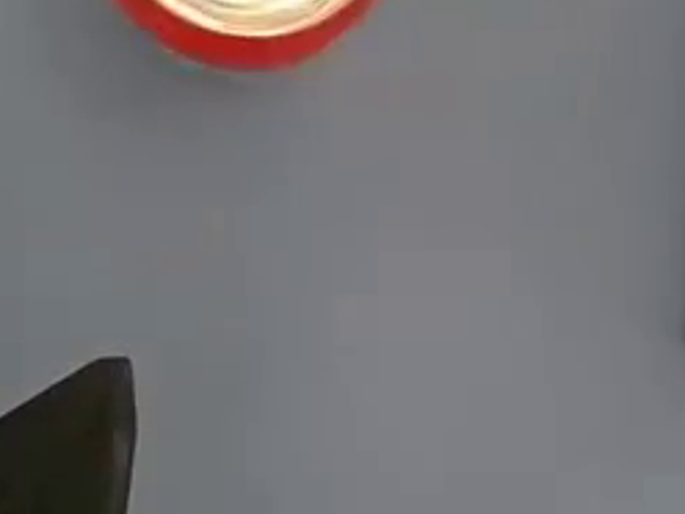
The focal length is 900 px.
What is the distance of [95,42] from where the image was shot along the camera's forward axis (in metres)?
0.281

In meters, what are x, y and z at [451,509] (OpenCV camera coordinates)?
(0.040, 0.093, 0.328)

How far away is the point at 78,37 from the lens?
0.918ft

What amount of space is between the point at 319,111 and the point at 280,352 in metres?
0.082

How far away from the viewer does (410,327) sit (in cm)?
31.4

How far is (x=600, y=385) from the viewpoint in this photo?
331mm

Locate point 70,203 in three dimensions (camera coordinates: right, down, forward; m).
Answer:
(-0.087, -0.017, 0.287)

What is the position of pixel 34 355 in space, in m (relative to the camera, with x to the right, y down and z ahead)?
(-0.101, 0.032, 0.292)

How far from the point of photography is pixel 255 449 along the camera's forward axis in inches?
12.26

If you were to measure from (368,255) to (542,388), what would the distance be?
0.083 m

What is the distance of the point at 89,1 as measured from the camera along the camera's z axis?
0.279 meters

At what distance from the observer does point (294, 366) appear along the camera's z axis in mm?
309

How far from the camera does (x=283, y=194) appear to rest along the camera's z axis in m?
0.299

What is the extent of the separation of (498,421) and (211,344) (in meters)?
0.108

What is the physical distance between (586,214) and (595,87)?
0.045 metres

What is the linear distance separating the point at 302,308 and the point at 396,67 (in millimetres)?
87

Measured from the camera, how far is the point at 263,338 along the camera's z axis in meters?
0.305
